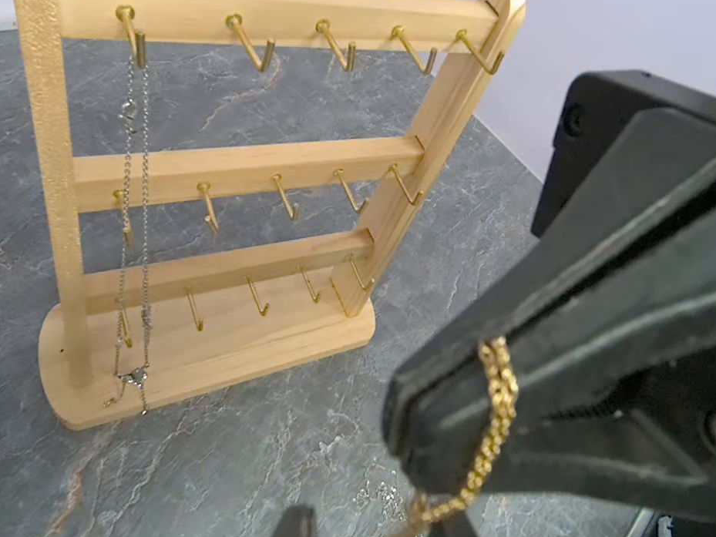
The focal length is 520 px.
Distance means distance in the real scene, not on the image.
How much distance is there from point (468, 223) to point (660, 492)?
52.7 cm

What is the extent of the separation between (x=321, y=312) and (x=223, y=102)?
0.271 m

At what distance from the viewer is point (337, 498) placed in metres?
0.380

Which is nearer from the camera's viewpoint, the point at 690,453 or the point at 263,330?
the point at 690,453

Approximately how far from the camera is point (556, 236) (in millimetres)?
77

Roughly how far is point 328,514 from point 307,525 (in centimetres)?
30.7

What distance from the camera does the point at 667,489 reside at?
8.3cm

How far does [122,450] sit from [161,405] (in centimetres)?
3.6

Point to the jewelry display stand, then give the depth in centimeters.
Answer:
[243,165], 27.5 centimeters

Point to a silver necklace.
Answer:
(146, 200)

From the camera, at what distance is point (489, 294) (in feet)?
0.238

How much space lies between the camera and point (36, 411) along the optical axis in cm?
34.9

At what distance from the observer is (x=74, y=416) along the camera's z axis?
34.4 cm

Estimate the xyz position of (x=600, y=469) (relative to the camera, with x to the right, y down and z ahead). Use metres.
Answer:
(0.038, 0.029, 0.082)

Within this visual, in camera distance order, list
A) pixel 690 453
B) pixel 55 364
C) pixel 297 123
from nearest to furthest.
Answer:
1. pixel 690 453
2. pixel 55 364
3. pixel 297 123

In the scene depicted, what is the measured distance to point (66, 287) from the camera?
0.273m

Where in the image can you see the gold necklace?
[497, 400]

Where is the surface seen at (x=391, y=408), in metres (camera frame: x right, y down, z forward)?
(0.004, 0.017, 0.067)

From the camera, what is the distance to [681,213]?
77 mm

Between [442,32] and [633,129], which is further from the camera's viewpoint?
[442,32]
